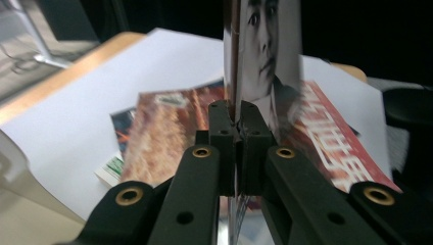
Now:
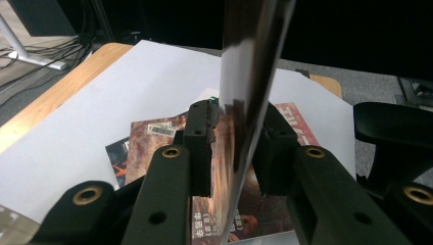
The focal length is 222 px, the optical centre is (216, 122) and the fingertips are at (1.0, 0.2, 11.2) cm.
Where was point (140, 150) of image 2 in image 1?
[146, 118]
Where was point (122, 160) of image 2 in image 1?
[125, 127]
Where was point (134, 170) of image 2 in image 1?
[137, 136]
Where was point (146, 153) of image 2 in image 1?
[152, 120]
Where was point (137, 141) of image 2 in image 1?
[143, 109]
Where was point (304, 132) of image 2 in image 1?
[327, 108]
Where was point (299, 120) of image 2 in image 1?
[321, 97]
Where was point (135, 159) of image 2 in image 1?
[139, 126]
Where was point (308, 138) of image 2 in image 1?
[332, 114]
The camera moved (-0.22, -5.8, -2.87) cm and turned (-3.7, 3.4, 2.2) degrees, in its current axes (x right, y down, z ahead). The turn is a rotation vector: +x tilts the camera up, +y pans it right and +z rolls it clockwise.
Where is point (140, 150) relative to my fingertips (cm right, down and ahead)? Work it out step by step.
Same point in image 1: (146, 118)
Lens distortion: small
Corrected for the turn = (146, 118) rotated by (3.7, -3.4, -2.2) degrees = (131, 106)
Parallax in y = 106 − 150 = -44 px
Pixels from centre = 106 − 122 = -16 px
Depth = (focal length × move down − pixels from centre × move ahead) / parallax = (222 × (-5.8) − (-16) × (-2.87)) / (-44) = (-1287.6 − 45.92) / (-44) = -1333.52 / (-44) = 30.3 cm
Right of the camera = (x − centre x) × depth / focal length = (140 − 216) × 30.3 / 222 = -10.4 cm
Down from the camera = (y − centre y) × depth / focal length = (150 − 122) × 30.3 / 222 = 3.8 cm
Offset = (right, down, depth) − fingertips = (-10.4, 3.8, 30.3) − (1.0, 0.2, 11.2) = (-11.4, 3.6, 19.1) cm
If I closed now, would that point be between the fingertips? no
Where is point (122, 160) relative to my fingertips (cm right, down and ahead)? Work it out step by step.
Same point in image 1: (125, 127)
Lens distortion: small
Corrected for the turn = (125, 127) rotated by (3.7, -3.4, -2.2) degrees = (109, 116)
Parallax in y = 116 − 160 = -44 px
Pixels from centre = 116 − 122 = -6 px
Depth = (focal length × move down − pixels from centre × move ahead) / parallax = (222 × (-5.8) − (-6) × (-2.87)) / (-44) = (-1287.6 − 17.22) / (-44) = -1304.82 / (-44) = 29.7 cm
Right of the camera = (x − centre x) × depth / focal length = (122 − 216) × 29.7 / 222 = -12.6 cm
Down from the camera = (y − centre y) × depth / focal length = (160 − 122) × 29.7 / 222 = 5.1 cm
Offset = (right, down, depth) − fingertips = (-12.6, 5.1, 29.7) − (1.0, 0.2, 11.2) = (-13.6, 4.9, 18.5) cm
If I closed now, would that point be between the fingertips? no
